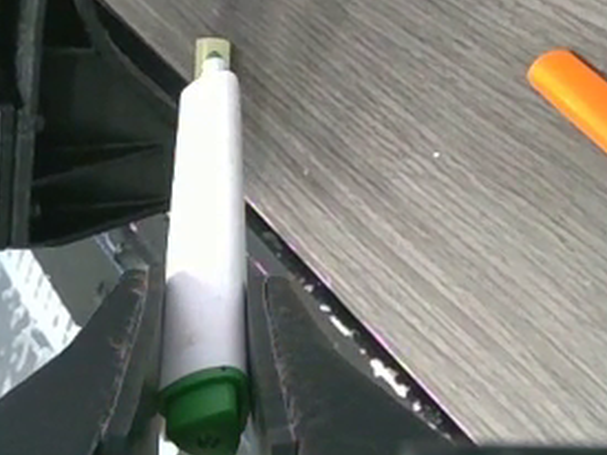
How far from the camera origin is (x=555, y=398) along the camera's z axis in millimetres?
247

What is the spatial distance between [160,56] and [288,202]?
0.245 ft

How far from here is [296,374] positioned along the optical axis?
0.100 m

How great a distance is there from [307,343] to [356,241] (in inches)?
7.27

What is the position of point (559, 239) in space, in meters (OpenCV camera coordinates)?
(0.063, 0.003, 0.245)

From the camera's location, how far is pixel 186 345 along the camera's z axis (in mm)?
127

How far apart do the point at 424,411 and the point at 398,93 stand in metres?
0.091

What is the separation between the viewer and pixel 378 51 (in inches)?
11.27

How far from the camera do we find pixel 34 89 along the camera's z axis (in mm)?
241

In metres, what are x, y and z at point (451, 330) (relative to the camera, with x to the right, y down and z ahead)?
(0.040, 0.028, 0.269)

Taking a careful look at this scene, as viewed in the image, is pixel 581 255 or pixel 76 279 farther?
pixel 76 279

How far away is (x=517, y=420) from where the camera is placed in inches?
10.04

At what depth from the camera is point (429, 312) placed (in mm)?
275

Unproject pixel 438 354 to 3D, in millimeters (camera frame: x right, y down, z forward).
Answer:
(37, 35, 273)

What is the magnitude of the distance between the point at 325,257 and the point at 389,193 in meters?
0.033

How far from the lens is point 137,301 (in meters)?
0.126

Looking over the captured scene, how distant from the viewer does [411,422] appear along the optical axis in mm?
88

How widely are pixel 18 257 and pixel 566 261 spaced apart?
0.290 metres

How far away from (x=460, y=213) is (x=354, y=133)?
0.046 meters
